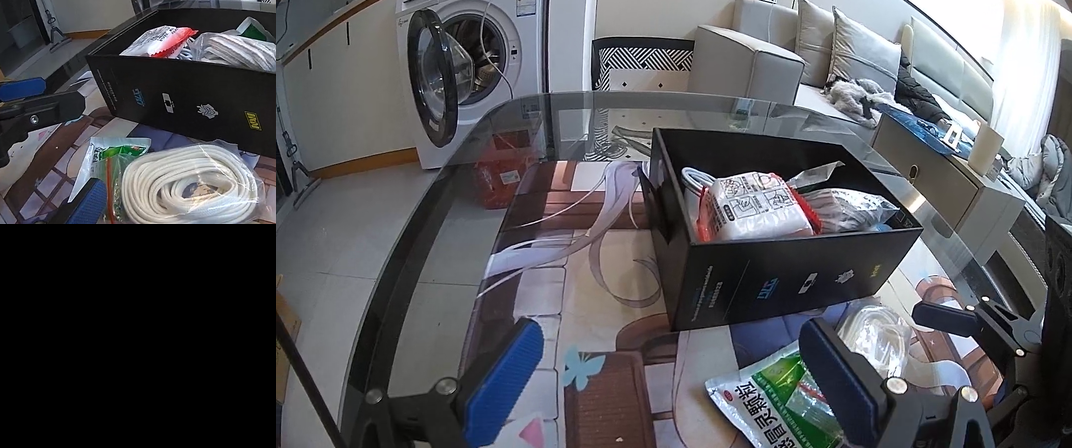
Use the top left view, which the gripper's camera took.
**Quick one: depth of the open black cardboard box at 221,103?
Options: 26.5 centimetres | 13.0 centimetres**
13.0 centimetres

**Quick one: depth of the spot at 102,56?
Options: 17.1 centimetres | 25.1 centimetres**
17.1 centimetres

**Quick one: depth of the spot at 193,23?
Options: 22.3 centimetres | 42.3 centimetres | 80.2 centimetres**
22.3 centimetres

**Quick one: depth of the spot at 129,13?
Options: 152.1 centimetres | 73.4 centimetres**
152.1 centimetres

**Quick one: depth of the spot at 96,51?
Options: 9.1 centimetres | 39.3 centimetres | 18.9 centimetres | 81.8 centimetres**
18.9 centimetres

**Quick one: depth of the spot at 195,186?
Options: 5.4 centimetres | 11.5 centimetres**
11.5 centimetres

